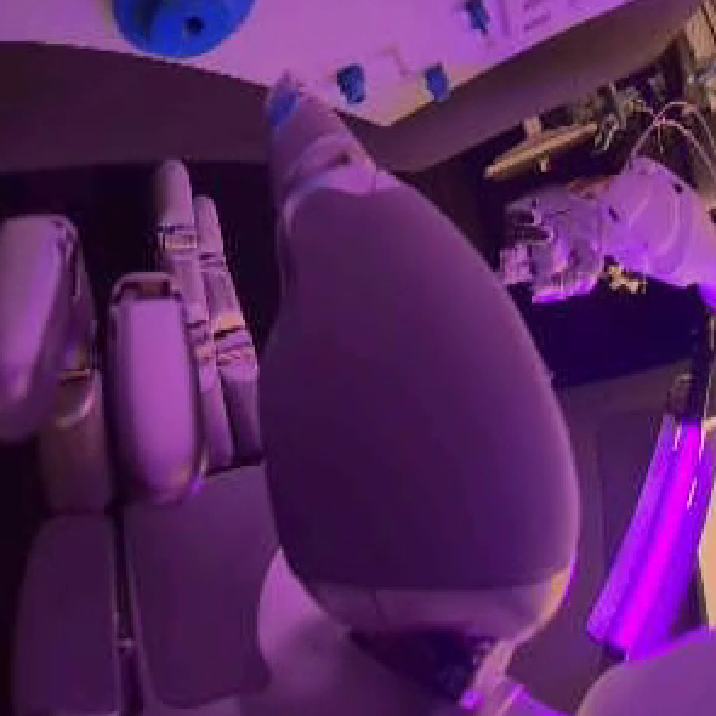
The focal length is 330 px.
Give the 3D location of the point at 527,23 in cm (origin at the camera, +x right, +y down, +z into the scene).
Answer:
(15.3, -20.3, 19.0)

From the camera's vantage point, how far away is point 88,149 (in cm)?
15.5

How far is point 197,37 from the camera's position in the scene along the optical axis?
0.09 metres

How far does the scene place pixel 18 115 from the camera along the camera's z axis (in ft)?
0.29

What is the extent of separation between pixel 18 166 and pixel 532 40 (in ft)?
1.48

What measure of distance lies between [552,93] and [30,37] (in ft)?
2.15

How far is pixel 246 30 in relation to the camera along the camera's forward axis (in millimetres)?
125

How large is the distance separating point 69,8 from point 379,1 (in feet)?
0.54

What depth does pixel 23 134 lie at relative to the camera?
0.332ft

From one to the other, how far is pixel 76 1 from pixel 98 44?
1.12 inches

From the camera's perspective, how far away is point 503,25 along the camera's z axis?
0.20 metres

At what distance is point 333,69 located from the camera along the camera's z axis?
0.20 metres

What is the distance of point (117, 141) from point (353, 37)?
181 millimetres

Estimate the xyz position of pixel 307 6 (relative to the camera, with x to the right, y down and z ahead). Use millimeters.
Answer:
(-20, -145, 125)

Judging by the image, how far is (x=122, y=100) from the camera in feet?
0.43

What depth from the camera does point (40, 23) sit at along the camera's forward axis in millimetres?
54

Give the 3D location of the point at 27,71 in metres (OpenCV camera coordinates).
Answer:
(-0.149, -0.099, 0.070)
